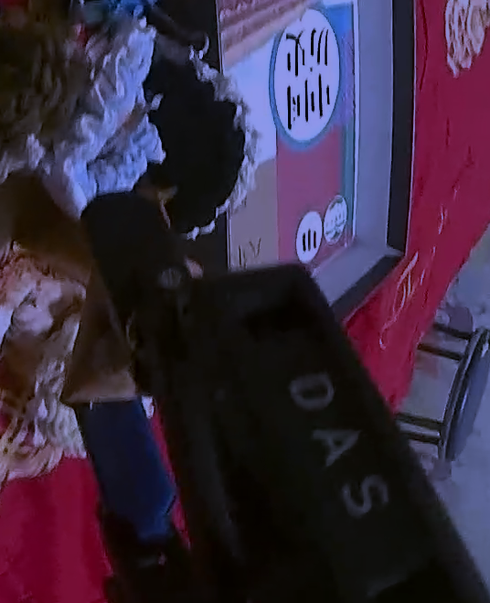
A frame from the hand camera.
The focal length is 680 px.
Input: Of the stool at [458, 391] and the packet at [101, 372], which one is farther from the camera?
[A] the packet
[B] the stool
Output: [B] the stool
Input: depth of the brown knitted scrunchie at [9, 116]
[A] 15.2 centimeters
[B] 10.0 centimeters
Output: [A] 15.2 centimeters
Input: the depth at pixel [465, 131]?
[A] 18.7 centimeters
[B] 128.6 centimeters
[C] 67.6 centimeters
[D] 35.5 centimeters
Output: [C] 67.6 centimeters
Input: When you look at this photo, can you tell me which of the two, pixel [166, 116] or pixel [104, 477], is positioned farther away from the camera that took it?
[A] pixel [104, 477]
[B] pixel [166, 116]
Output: [B] pixel [166, 116]
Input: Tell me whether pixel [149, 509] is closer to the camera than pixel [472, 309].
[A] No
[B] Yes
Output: [B] Yes
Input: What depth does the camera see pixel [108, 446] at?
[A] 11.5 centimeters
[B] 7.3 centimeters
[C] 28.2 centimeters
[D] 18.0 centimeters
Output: [D] 18.0 centimeters
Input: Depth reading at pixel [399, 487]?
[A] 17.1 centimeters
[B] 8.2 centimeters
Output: [B] 8.2 centimeters
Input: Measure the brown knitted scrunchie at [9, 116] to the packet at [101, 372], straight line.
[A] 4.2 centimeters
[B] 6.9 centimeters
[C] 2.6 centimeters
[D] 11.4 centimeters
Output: [B] 6.9 centimeters
